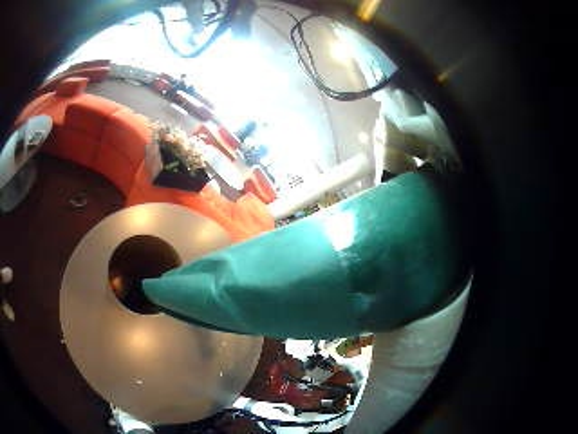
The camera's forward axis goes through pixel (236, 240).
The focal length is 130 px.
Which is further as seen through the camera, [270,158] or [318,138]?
[270,158]

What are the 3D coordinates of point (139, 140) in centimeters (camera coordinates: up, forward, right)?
(72.2, 69.0, -67.5)

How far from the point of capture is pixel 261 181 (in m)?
3.359

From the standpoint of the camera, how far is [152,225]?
1.458 feet

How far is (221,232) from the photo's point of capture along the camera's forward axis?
2.434ft

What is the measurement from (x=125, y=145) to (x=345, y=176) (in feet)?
11.855

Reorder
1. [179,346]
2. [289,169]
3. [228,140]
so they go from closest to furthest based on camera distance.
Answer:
1. [179,346]
2. [228,140]
3. [289,169]

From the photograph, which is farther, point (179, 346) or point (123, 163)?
point (123, 163)

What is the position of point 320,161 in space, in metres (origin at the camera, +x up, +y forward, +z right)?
(3.144, 4.308, 3.436)

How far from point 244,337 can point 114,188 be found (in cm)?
156.4

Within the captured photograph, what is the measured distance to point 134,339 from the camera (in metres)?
0.257

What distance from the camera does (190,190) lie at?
87.7cm

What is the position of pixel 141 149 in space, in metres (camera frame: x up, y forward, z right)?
(0.667, 0.735, -0.672)

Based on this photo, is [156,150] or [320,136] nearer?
[156,150]

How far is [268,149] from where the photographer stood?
474.8 cm

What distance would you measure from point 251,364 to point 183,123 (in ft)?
15.953

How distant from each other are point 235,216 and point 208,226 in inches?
41.21

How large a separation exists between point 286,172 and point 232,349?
6.131 m

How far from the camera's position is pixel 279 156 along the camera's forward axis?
15.772ft

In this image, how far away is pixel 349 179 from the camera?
219.7 cm

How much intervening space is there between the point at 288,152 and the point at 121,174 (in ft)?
18.693

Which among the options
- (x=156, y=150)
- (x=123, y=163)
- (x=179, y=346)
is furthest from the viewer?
(x=123, y=163)

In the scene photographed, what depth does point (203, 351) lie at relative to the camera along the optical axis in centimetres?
38.4
